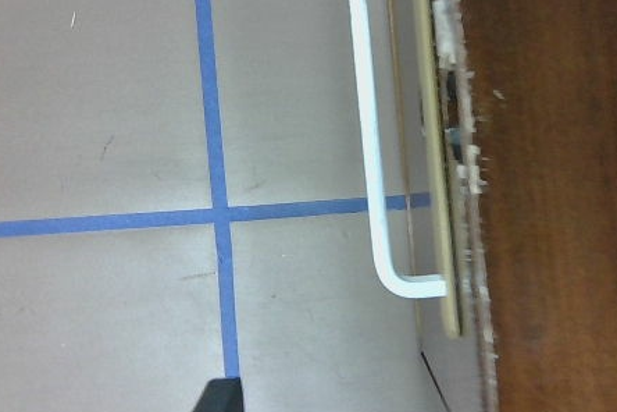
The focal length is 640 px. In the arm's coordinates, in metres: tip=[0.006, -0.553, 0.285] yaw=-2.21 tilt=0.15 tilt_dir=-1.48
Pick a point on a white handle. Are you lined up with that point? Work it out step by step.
White handle: at (370, 113)
Spot straight below the gripper: (383, 282)
Error right in the image ≈ -0.004 m
Error up in the image ≈ 0.076 m
Image right, in the arm's axes = (cos(yaw), sin(yaw)) = (cos(-2.21), sin(-2.21)) = (-0.597, -0.803)
Image up, in the arm's axes = (-sin(yaw), cos(yaw)) = (0.803, -0.597)
Move = error right × image right + error up × image up = -0.004 × (-0.597, -0.803) + 0.076 × (0.803, -0.597) = (0.063, -0.042) m
Goal = tip + move = (0.006, -0.553) + (0.063, -0.042) = (0.069, -0.595) m
Distance to move = √(0.063² + (-0.042)²) = 0.076 m
Lined up (within 0.02 m)? 0.076 ≥ 0.02, so no
